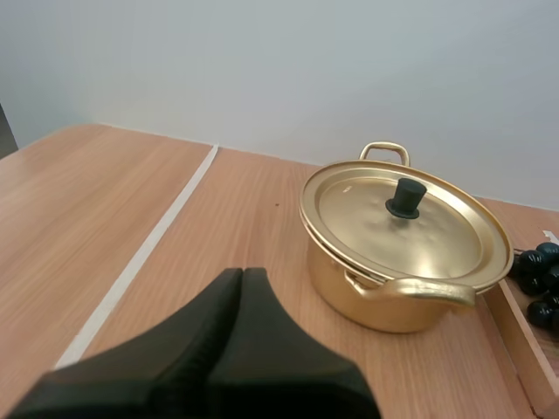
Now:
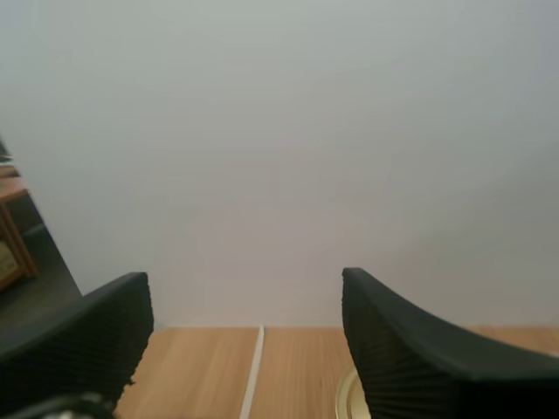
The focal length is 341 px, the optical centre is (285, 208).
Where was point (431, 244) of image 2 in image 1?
[458, 67]
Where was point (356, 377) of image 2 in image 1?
[333, 176]
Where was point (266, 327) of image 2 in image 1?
[221, 147]
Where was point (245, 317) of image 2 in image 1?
[198, 127]
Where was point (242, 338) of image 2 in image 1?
[189, 149]
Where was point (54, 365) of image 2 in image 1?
on the gripper
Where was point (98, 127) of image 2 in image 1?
out of view
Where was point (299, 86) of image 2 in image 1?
out of view
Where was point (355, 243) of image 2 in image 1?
[365, 42]
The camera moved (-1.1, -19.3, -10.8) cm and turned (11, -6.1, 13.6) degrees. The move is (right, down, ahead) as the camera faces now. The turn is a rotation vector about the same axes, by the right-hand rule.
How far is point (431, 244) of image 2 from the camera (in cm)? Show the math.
In image 1: (458, 67)
Lens distortion: small
Without the rotation = (458, 67) rotated by (-11, 6.1, -13.6) degrees = (461, 93)
Disparity in y = 93 − 244 = -151 px
Pixels from centre = 93 − 208 = -115 px
Depth = (focal length × move down − pixels from centre × move ahead) / disparity = (341 × (-19.3) − (-115) × (-10.8)) / (-151) = (-6581.3 − 1242) / (-151) = -7823.3 / (-151) = 51.8 cm
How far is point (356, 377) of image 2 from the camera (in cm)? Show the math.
In image 1: (333, 176)
Lens distortion: small
Without the rotation = (333, 176) rotated by (-11, 6.1, -13.6) degrees = (369, 226)
Disparity in y = 226 − 377 = -151 px
Pixels from centre = 226 − 208 = 18 px
Depth = (focal length × move down − pixels from centre × move ahead) / disparity = (341 × (-19.3) − 18 × (-10.8)) / (-151) = (-6581.3 − (-194.4)) / (-151) = -6386.9 / (-151) = 42.3 cm
